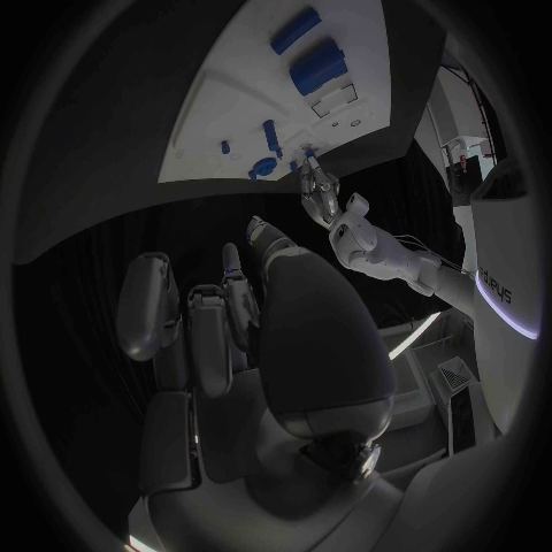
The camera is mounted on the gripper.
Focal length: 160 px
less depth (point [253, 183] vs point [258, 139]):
point [258, 139]
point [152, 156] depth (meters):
0.17
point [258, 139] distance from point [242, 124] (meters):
0.06
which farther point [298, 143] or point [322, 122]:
point [298, 143]
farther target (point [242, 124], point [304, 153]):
point [304, 153]
